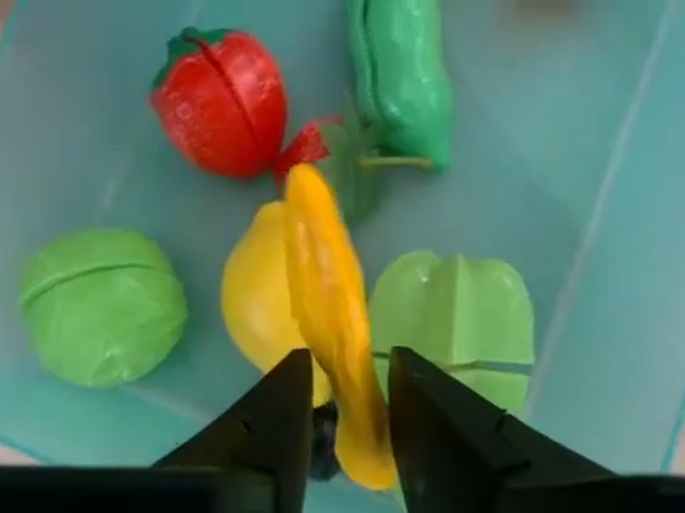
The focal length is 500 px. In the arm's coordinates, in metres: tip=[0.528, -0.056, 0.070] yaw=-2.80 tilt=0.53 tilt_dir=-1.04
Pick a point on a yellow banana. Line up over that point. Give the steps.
Yellow banana: pixel (330, 322)
Where the gripper would land: (352, 370)
Gap right in the picture ≈ -0.003 m
Gap up in the picture ≈ 0.010 m
Picture right, in the arm's axes = (cos(yaw), sin(yaw)) = (cos(-2.80), sin(-2.80)) = (-0.942, -0.335)
Picture up, in the arm's axes = (-sin(yaw), cos(yaw)) = (0.335, -0.942)
Move = gap right × picture right + gap up × picture up = -0.003 × (-0.942, -0.335) + 0.010 × (0.335, -0.942) = (0.006, -0.008) m
Goal = tip + move = (0.528, -0.056) + (0.006, -0.008) = (0.534, -0.064) m
Length of the move = √(0.006² + (-0.008)²) = 0.010 m
Already lined up (within 0.02 m)? 0.010 < 0.02, so yes
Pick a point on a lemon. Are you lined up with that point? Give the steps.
Lemon: pixel (252, 302)
Where the gripper would land: (352, 370)
Gap right in the picture ≈ -0.029 m
Gap up in the picture ≈ 0.020 m
Picture right, in the arm's axes = (cos(yaw), sin(yaw)) = (cos(-2.80), sin(-2.80)) = (-0.942, -0.335)
Picture up, in the arm's axes = (-sin(yaw), cos(yaw)) = (0.335, -0.942)
Move = gap right × picture right + gap up × picture up = -0.029 × (-0.942, -0.335) + 0.020 × (0.335, -0.942) = (0.034, -0.009) m
Goal = tip + move = (0.528, -0.056) + (0.034, -0.009) = (0.562, -0.065) m
Length of the move = √(0.034² + (-0.009)²) = 0.035 m
Lined up (within 0.02 m)? 0.035 ≥ 0.02, so no
